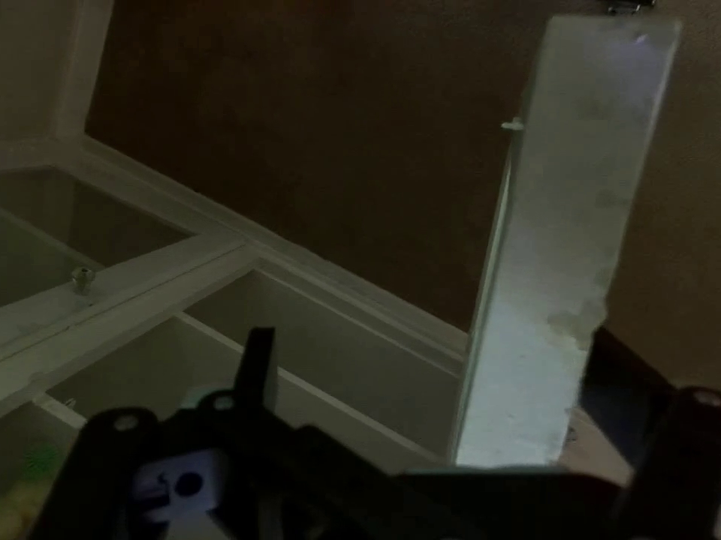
3D dist the surface at [402, 163] to the surface at [396, 297]: 278 millimetres.
depth reading for the surface at [90, 221]: 981 millimetres.
distance from camera to the surface at [103, 271]: 783 millimetres.
the surface at [396, 297] distance from lens: 1175 millimetres.
distance camera to the surface at [402, 163]: 1108 millimetres.
the surface at [678, 159] camera depth: 997 millimetres.
3D dist the surface at [90, 221] to the surface at [294, 223]: 409 millimetres.
